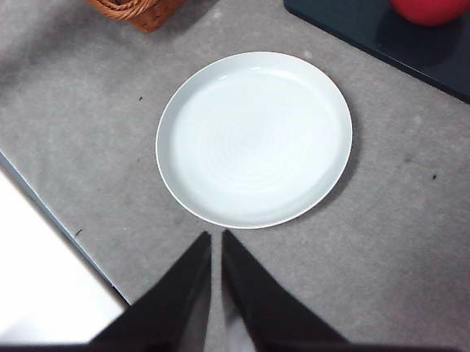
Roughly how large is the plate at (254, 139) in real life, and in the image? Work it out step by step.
Physical size ≈ 18.4 cm
Edge pixels: (156, 139), (351, 139)
Apparent size = 351 - 156 = 195 px
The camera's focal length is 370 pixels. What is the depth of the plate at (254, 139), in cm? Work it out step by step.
Distance from the camera = focal length × physical size / apparent size = 370 × 18.4 / 195 = 34.9 cm
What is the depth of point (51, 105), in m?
0.443
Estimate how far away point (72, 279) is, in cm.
34.8
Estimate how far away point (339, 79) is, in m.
0.369
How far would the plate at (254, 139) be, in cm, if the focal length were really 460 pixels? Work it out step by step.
Distance from the camera = focal length × physical size / apparent size = 460 × 18.4 / 195 = 43.4 cm
